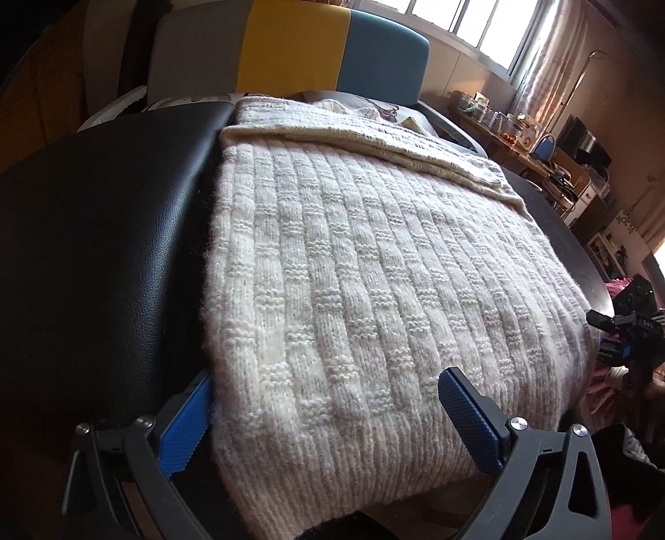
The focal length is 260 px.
Camera distance of the spot at 444,293 in centimetres?
=> 16.2
Camera distance of the spot at 387,247 in centimetres?
=> 17.6
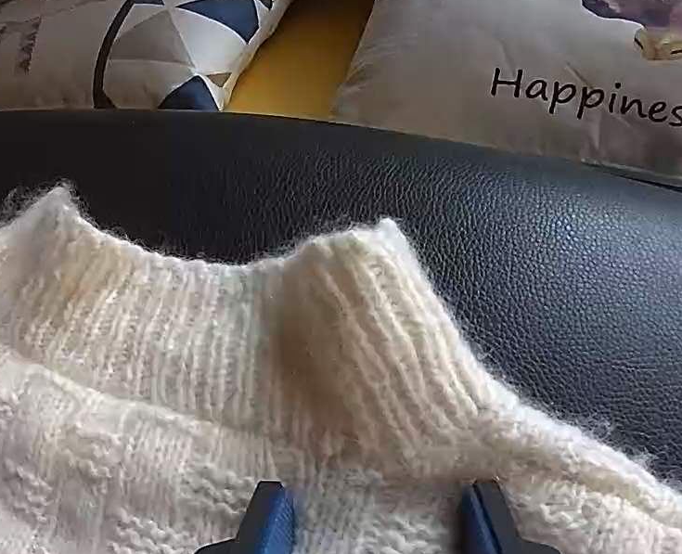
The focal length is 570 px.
Camera distance of the spot at 570,378 in centimetres?
=> 13.7
Camera distance of the spot at 140,507 in centimetres?
=> 11.6
